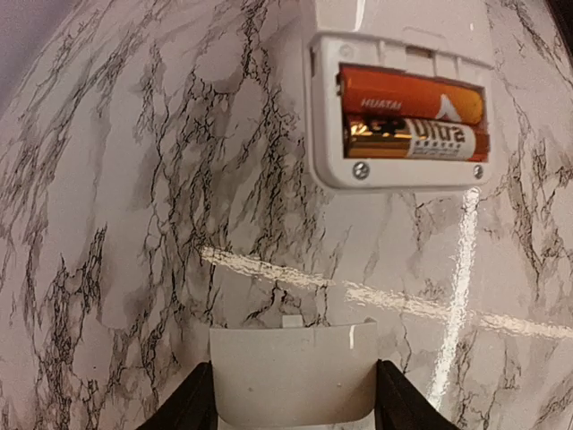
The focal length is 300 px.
<question>What's the length of the vector from the spot at pixel (x=136, y=178) to the spot at pixel (x=555, y=191)? (in cm) Tell me briefly.</question>
<answer>Just about 32.1 cm.</answer>
<question>Please tell me the depth of the spot at pixel (x=62, y=267) as seen from the camera. (in cm) Tell me briefly.</question>
<answer>20.3 cm or so.</answer>
<question>Give the depth of the spot at pixel (x=461, y=262) relative to the camera. (in cm) Tell me briefly.</question>
<answer>Close to 16.6 cm.</answer>
<question>What's the distance between the spot at pixel (x=316, y=145) and the spot at pixel (x=62, y=267)? (in cm) Answer in a sentence.</question>
<answer>My estimate is 24.9 cm.</answer>
<question>depth of the spot at pixel (x=555, y=191)
(in cm) Tell me briefly.</question>
<answer>Approximately 16.6 cm.</answer>
<question>Of the spot at pixel (x=136, y=178) and the spot at pixel (x=316, y=145), which one is farther from the camera? Answer in a sentence.</question>
<answer>That's the spot at pixel (x=136, y=178).</answer>
<question>how much farther is the spot at pixel (x=120, y=20) compared to the spot at pixel (x=299, y=390)
(in cm) Tell me briefly.</question>
<answer>Roughly 19.7 cm.</answer>
<question>How far is it from the spot at pixel (x=299, y=390) over to the spot at pixel (x=120, y=20)? (in cm) Tell me briefly.</question>
<answer>42.7 cm or so.</answer>
